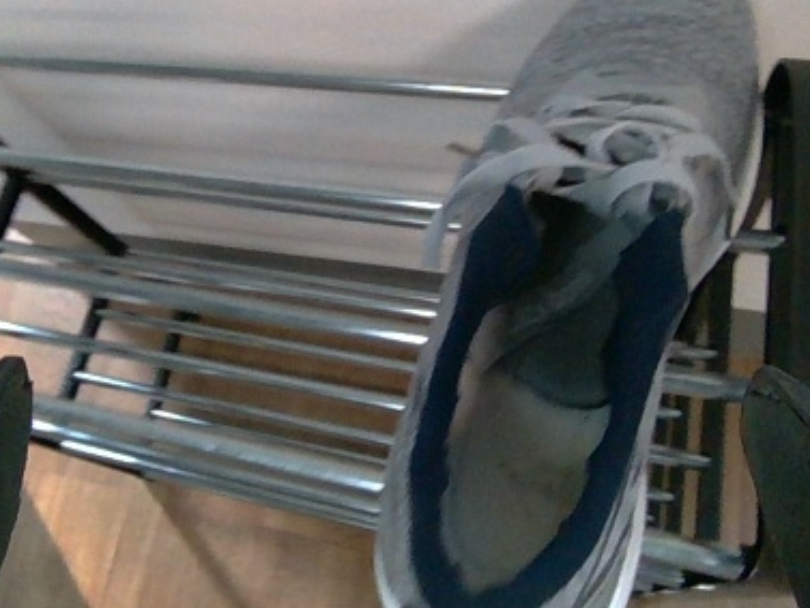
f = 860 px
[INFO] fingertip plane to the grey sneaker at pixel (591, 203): 14.2 centimetres.
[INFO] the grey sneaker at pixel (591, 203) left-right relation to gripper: Right.
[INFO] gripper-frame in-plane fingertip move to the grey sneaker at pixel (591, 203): Right by 7.2 centimetres, down by 5.8 centimetres.
